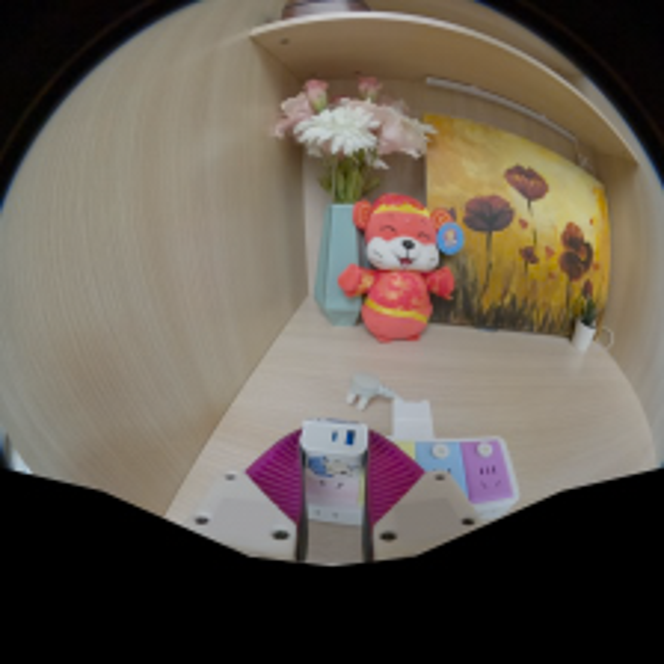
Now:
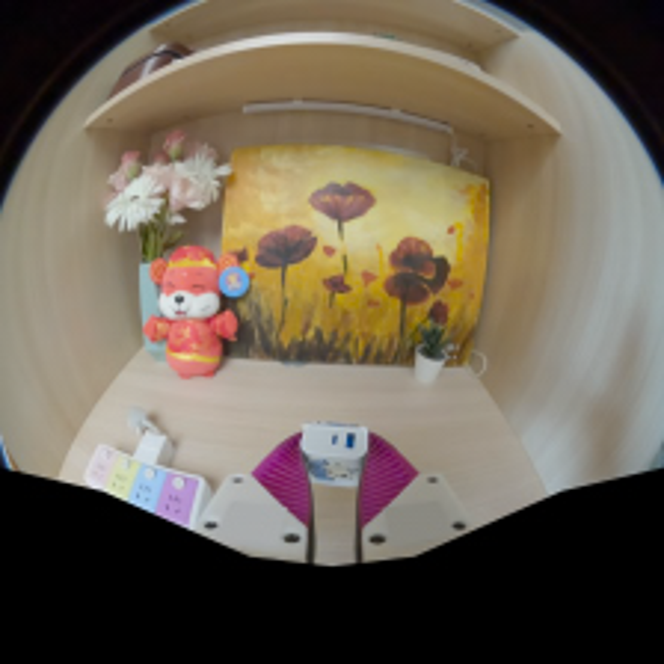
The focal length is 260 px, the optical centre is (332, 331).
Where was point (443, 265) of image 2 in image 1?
[589, 249]
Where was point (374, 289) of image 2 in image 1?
[553, 263]
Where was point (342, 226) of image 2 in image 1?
[530, 204]
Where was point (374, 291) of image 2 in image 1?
[553, 265]
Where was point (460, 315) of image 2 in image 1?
[599, 294]
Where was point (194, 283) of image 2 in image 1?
[420, 231]
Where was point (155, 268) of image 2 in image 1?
[361, 210]
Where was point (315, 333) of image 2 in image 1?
[511, 299]
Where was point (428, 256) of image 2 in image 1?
[581, 241]
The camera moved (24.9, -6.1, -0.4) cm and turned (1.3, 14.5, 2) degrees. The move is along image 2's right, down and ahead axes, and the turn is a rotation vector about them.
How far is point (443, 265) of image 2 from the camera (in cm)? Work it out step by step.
Same point in image 1: (589, 249)
Lens distortion: too large to triangulate
Estimated depth: about 43.8 cm
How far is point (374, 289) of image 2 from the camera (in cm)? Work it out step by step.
Same point in image 1: (553, 263)
Lens distortion: too large to triangulate
Estimated depth: about 44.9 cm
